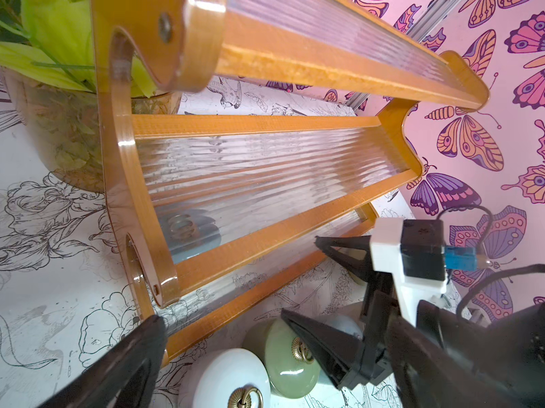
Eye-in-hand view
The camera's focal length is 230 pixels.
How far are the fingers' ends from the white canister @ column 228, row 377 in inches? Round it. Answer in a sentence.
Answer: The Euclidean distance from the gripper fingertips to the white canister @ column 228, row 377 is 6 in.
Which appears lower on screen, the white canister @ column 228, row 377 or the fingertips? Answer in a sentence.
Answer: The white canister @ column 228, row 377 is lower in the image.
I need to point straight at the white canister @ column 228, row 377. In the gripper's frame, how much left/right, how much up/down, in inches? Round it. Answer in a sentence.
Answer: To center the white canister @ column 228, row 377 on the tool axis, the gripper moves 2 in left and 6 in down.
